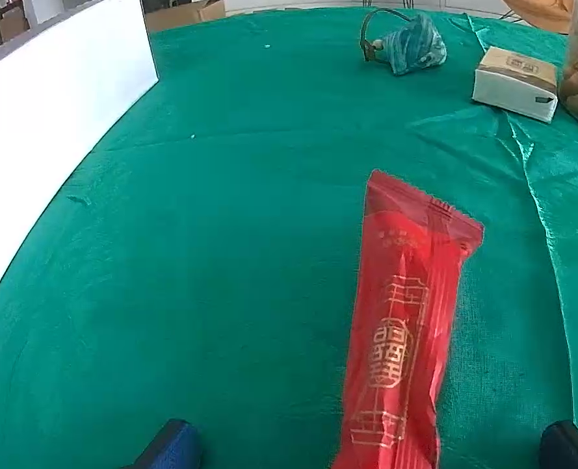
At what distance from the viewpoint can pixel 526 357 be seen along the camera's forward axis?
110 millimetres

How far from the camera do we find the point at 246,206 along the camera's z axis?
0.184m

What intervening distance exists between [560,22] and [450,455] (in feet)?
5.965

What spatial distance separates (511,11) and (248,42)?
2.377 metres

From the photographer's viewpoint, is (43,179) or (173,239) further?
(43,179)

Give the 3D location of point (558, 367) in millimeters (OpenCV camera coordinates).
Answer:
(88, 41, 104)

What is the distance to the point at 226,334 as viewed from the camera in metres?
0.136

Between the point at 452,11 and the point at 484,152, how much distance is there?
2.499 metres

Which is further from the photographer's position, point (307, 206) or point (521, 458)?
point (307, 206)

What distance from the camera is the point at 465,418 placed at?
0.327 ft

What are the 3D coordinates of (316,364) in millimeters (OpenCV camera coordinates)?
(8, 41, 122)

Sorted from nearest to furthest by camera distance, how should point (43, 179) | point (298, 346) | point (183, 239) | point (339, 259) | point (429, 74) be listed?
point (298, 346)
point (339, 259)
point (183, 239)
point (43, 179)
point (429, 74)

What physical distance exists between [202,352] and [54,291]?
9.3cm

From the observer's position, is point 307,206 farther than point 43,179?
No

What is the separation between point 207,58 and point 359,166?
259 millimetres

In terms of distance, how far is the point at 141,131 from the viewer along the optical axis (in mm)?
268

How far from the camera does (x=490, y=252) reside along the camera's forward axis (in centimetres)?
14.4

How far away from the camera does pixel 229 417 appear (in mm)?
113

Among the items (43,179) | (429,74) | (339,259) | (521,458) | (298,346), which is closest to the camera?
(521,458)

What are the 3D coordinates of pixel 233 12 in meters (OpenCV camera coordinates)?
(-0.460, -1.593, 2.546)

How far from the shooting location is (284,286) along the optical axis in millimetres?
147

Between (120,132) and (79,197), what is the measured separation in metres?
0.077

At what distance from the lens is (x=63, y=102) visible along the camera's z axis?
232 mm
